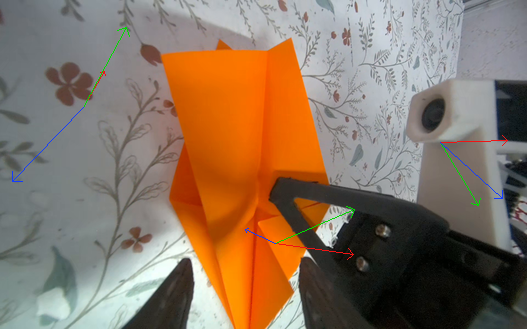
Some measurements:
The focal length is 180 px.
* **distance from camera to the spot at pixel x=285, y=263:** 13.1 centimetres
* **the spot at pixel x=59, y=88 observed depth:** 8.3 centimetres
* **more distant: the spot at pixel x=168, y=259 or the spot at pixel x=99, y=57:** the spot at pixel x=168, y=259
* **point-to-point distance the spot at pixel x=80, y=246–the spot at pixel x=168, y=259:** 4.5 centimetres
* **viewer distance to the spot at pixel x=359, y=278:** 10.1 centimetres
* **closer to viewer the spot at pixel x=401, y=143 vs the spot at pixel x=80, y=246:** the spot at pixel x=80, y=246
